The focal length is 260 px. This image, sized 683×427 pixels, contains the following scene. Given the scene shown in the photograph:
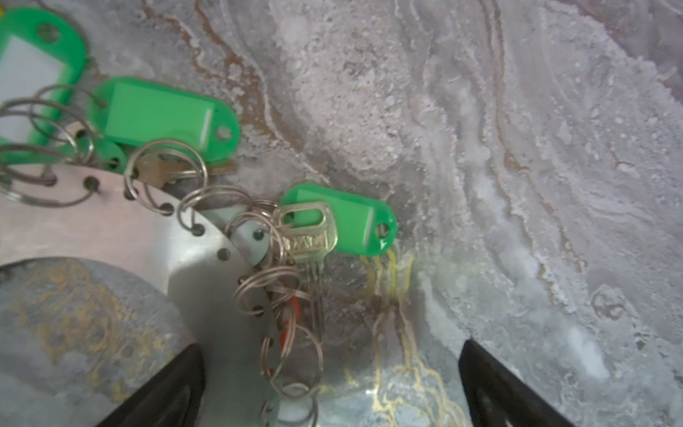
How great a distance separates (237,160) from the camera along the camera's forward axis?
0.10m

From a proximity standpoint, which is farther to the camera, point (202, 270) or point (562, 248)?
point (562, 248)

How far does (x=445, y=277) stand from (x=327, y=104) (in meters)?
0.09

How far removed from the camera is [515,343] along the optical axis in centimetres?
12.7

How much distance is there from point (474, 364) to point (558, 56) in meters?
0.14

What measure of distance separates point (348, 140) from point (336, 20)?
46 mm

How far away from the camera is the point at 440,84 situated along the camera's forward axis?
0.381 feet

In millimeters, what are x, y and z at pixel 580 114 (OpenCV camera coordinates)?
(118, -46, 132)

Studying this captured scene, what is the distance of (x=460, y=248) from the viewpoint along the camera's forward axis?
4.72 inches

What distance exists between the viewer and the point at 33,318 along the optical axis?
3.39 inches

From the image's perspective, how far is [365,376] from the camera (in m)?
0.11

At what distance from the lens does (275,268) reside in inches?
3.99

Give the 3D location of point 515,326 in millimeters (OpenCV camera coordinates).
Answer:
(82, 50, 127)

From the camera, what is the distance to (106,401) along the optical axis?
9.1 cm

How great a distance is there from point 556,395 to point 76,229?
21.4 cm

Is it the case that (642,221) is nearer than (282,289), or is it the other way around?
(282,289)

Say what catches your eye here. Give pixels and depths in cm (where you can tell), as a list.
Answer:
- keyring (97, 219)
- green tag (351, 223): 10.2 cm

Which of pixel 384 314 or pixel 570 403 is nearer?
pixel 384 314
